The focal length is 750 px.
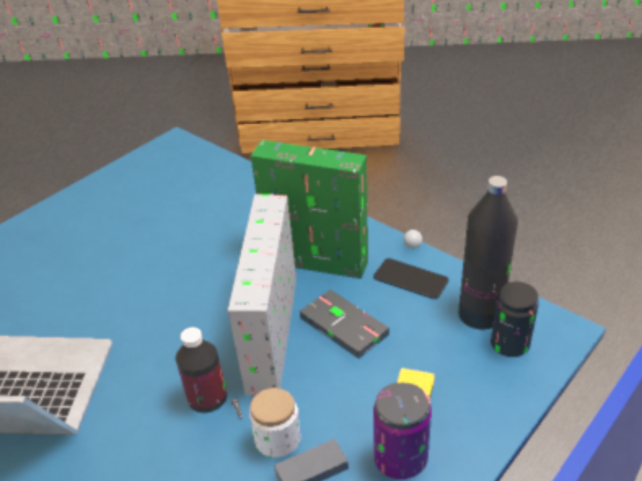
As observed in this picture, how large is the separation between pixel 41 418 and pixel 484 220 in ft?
2.50

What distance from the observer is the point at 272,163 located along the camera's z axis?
4.651 feet

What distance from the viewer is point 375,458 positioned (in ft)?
3.84

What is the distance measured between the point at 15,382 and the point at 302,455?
1.737ft

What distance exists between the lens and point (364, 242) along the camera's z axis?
4.932 feet

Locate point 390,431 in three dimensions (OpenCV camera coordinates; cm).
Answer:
(10.1, 28.0, 108.4)

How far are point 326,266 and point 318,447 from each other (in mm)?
445

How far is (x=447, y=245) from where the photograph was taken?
2.88 meters

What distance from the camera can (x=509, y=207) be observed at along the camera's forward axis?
4.127 feet

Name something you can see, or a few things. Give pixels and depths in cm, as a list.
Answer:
- box (344, 323): 140.8 cm
- jar (514, 318): 127.7 cm
- bottle (201, 372): 123.0 cm

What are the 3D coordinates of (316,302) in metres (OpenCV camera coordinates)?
(-0.006, 0.119, 1.457)

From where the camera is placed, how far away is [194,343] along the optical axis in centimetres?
121.2

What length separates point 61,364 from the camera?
4.546ft

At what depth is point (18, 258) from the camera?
163.7cm
